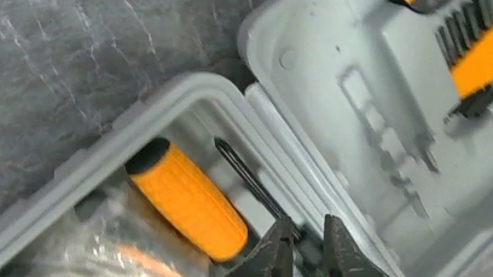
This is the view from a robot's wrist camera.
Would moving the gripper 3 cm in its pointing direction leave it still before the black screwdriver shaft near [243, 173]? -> Yes
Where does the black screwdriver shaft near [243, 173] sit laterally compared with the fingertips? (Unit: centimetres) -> 2.6 cm left
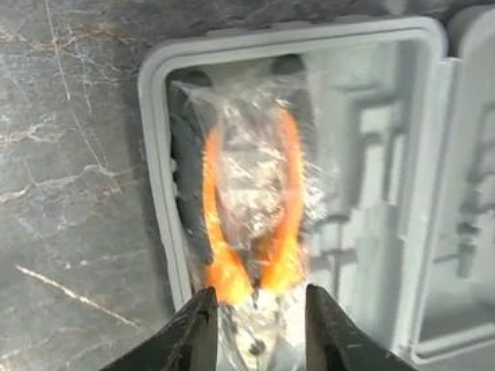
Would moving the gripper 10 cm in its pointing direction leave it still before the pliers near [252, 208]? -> No
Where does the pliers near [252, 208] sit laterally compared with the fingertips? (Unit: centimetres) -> 0.4 cm left
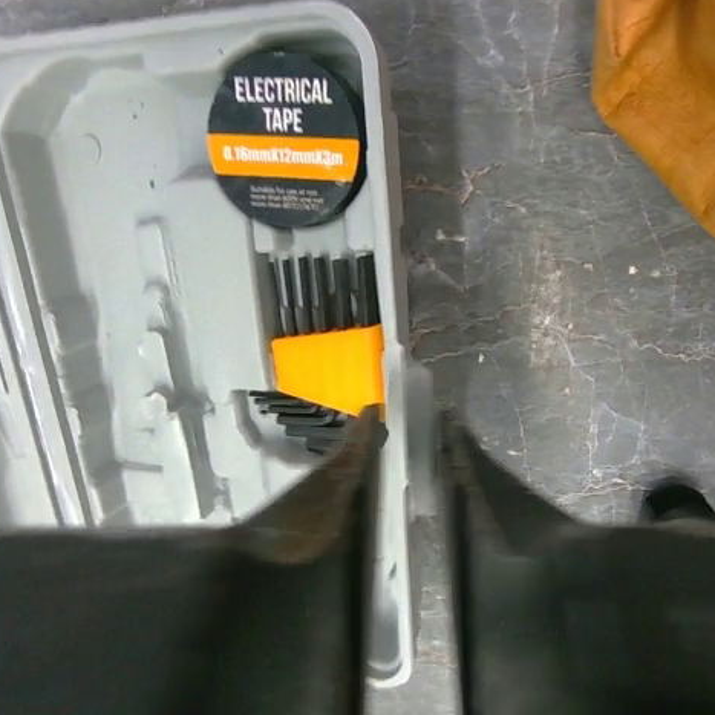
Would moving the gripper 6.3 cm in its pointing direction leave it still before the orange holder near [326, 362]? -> No
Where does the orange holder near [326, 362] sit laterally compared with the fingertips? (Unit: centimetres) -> 2.4 cm left
